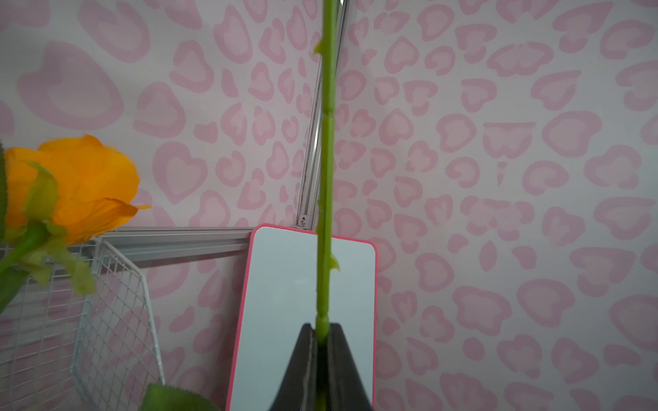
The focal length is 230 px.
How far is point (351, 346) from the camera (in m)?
0.442
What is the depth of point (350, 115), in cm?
56.0
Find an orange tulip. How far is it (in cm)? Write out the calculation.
Location: (94, 174)
Endpoints: (62, 139), (83, 242)
Size in the image = √((83 - 62)² + (242 - 139)²) = 105 px
Real size ≈ 5.9 cm
Distance = focal length · real size / size in the image = 230 · 5.9 / 105 = 12.9 cm
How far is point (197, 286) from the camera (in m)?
0.359
